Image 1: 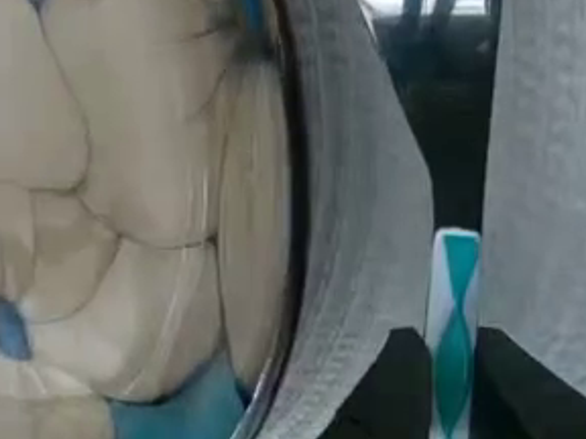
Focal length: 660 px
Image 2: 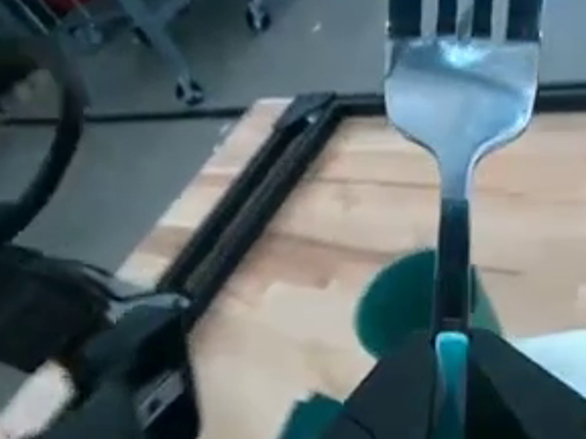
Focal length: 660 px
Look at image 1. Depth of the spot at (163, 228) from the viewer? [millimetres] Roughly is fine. Maybe 122 mm.
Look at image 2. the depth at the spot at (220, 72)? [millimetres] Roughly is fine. It's 3216 mm away.
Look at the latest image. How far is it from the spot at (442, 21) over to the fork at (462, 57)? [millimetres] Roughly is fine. 8 mm or so.
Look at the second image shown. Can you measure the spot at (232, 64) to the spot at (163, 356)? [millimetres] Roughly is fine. roughly 3116 mm
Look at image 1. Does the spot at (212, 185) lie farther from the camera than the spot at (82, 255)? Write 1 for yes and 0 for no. 0
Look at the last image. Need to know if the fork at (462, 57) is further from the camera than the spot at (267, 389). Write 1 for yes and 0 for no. 0
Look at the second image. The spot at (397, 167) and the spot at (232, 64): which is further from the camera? The spot at (232, 64) is deeper.
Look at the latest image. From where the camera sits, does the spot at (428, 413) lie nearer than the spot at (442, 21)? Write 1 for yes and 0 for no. 1
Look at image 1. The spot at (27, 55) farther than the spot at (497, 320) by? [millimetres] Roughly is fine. Looks like 22 mm.
